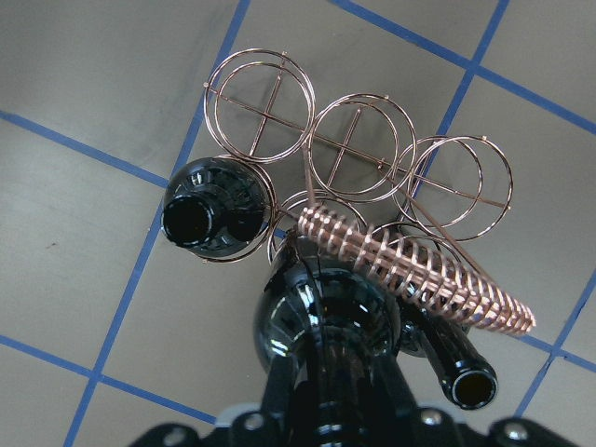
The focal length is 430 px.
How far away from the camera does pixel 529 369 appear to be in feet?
1.661

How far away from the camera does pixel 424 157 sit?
0.440m

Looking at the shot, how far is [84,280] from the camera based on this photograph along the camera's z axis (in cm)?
47.3

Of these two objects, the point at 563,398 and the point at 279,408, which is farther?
the point at 563,398

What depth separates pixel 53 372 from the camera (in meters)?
0.492

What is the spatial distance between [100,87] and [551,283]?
20.93 inches

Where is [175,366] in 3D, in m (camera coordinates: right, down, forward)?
(-0.147, 0.167, 0.494)

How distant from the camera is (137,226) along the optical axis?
463 millimetres

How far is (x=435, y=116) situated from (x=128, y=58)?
0.318 m

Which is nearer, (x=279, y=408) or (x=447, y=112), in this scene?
(x=279, y=408)

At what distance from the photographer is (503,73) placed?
442 mm

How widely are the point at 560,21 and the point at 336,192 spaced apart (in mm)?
285

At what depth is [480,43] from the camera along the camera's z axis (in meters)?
0.436

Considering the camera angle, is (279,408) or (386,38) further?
(386,38)

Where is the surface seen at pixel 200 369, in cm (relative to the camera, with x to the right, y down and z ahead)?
(-11.8, 17.1, 49.5)

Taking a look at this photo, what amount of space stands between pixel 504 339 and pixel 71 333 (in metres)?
0.495

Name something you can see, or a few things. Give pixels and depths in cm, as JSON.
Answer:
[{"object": "coiled top bar", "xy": [420, 264], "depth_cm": 15.7}, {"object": "held wine", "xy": [327, 325], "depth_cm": 17.1}]

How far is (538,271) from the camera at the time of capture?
0.483m
